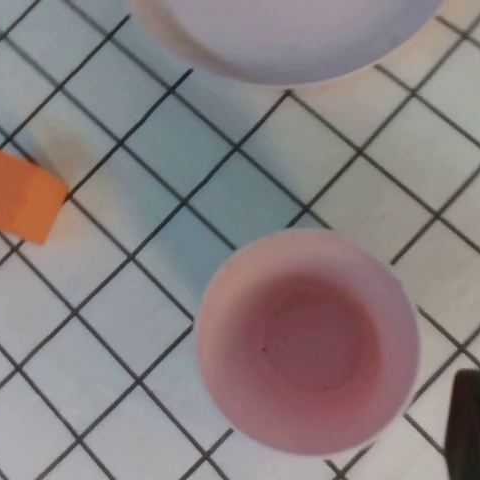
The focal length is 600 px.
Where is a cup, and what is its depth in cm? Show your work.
Pixel: (307, 322)
Endpoints: (200, 367), (414, 317)
Apparent span = sqrt((414 - 200)^2 + (367 - 317)^2) = 220 px
Physical span ≈ 10.9 cm
Distance from the camera = focal length * physical span / apparent span = 600 * 10.9 / 220 = 29.7 cm
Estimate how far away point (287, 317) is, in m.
0.316
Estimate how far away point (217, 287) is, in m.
0.315
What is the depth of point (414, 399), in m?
0.300
